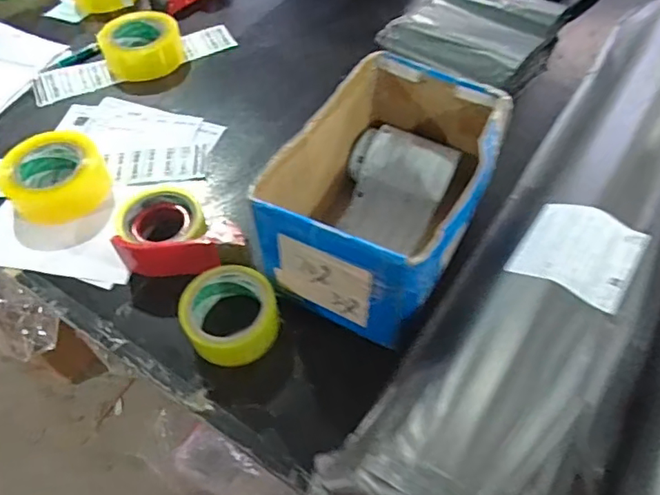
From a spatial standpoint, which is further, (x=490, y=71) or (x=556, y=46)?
(x=556, y=46)

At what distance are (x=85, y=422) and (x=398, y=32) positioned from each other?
125.8 centimetres

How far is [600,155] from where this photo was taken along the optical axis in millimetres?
596

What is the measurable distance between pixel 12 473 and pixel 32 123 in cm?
102.4

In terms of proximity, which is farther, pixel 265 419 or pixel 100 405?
pixel 100 405

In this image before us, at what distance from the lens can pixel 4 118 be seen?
2.684 ft

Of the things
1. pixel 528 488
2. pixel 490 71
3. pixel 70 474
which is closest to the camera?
pixel 528 488

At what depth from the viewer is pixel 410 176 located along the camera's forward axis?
0.63 meters

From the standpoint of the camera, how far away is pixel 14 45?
3.030 feet

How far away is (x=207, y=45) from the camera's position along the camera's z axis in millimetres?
920

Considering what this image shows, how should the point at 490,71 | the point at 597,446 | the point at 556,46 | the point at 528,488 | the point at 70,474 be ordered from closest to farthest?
1. the point at 528,488
2. the point at 597,446
3. the point at 490,71
4. the point at 556,46
5. the point at 70,474

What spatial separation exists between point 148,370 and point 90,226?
0.23 meters

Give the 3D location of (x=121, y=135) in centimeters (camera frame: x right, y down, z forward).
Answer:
(-30.6, -16.5, 78.3)

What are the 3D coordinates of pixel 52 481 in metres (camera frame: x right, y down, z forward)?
(-0.716, 0.604, 1.372)

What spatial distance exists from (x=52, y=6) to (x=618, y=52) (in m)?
1.00

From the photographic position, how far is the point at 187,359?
1.909 feet

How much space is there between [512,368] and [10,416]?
1.48 metres

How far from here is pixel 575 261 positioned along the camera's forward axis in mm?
492

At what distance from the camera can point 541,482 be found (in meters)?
0.38

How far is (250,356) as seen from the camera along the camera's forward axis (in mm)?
549

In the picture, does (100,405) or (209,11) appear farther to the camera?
(100,405)

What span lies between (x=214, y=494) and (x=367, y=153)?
724mm

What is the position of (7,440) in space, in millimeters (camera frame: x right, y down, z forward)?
(-855, 512, 1409)
